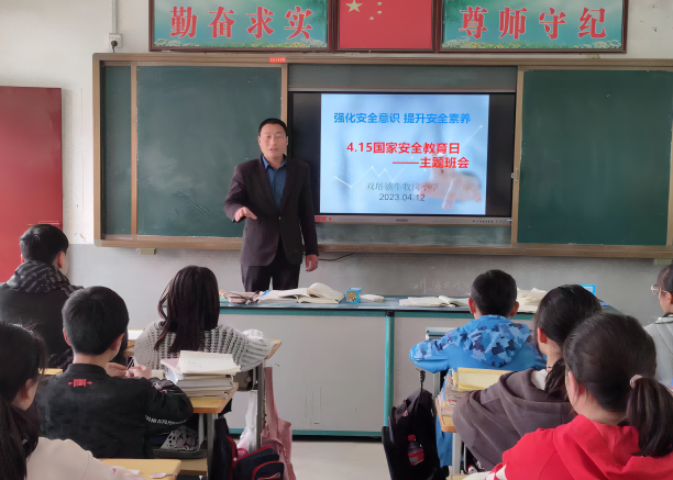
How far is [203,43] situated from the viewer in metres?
4.10

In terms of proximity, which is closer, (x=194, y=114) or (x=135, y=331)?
(x=135, y=331)

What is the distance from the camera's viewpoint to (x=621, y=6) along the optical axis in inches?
156

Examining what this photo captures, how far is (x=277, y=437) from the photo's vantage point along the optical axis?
8.18 feet

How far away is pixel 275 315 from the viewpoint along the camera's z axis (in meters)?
3.07

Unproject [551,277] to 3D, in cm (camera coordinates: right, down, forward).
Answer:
(142, 25, 419)

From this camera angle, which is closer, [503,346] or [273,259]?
[503,346]

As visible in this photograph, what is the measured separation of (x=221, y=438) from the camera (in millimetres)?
1843

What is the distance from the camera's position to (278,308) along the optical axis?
305 centimetres

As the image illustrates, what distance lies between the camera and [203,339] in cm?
203

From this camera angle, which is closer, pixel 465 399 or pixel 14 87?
pixel 465 399

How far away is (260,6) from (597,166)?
237 cm

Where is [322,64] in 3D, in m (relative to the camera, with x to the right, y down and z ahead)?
(-0.09, -1.11, 4.01)

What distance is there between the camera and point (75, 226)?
434cm

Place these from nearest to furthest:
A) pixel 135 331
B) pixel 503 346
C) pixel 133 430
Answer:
pixel 133 430 < pixel 503 346 < pixel 135 331

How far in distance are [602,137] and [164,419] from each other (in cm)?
336

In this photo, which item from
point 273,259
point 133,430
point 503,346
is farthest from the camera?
point 273,259

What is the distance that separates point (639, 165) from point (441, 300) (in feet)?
5.66

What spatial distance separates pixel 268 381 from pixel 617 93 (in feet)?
9.38

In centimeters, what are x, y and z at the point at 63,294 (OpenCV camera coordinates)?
(-100, 20, 233)

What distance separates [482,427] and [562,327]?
0.33 meters

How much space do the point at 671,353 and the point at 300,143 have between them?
8.67ft

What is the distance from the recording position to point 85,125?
4.26m
